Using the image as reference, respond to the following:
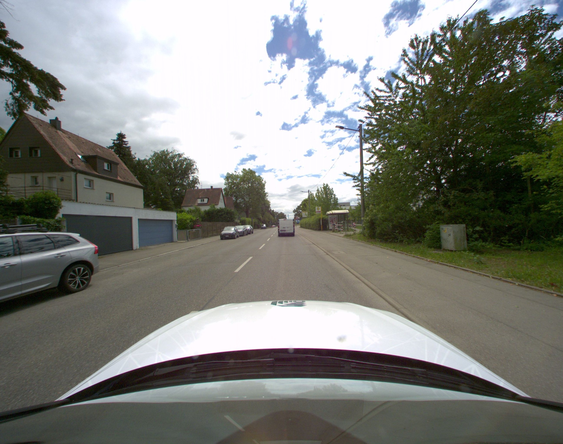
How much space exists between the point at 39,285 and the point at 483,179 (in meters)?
16.6

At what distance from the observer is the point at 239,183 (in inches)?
3116

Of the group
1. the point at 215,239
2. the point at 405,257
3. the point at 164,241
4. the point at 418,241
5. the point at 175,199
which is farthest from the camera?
the point at 175,199

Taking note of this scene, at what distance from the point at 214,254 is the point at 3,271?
23.9 ft

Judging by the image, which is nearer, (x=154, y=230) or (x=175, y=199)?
(x=154, y=230)

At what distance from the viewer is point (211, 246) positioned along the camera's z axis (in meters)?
16.6

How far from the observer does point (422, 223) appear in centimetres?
1087

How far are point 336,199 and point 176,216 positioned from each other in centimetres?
2463

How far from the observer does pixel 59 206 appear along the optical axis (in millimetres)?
9857

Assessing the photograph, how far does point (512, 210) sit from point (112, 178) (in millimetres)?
31623

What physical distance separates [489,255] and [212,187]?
5917 centimetres

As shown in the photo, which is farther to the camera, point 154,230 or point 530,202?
point 154,230

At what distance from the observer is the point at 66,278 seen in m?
5.23

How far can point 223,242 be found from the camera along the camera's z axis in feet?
66.3

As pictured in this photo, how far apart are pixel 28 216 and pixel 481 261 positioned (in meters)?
17.8

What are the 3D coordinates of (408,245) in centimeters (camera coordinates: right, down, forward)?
(618, 124, 1056)

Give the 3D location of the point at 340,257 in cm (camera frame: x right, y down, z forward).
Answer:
(224, 147, 863)

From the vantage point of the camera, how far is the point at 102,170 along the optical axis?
21.4m

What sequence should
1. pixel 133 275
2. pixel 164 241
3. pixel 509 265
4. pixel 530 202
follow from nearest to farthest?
1. pixel 509 265
2. pixel 133 275
3. pixel 530 202
4. pixel 164 241

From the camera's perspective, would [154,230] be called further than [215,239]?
No

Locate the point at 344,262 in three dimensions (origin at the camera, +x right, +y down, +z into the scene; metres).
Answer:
(2.09, 1.47, 7.44)

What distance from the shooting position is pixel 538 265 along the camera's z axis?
5.47 metres

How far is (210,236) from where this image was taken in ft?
90.9
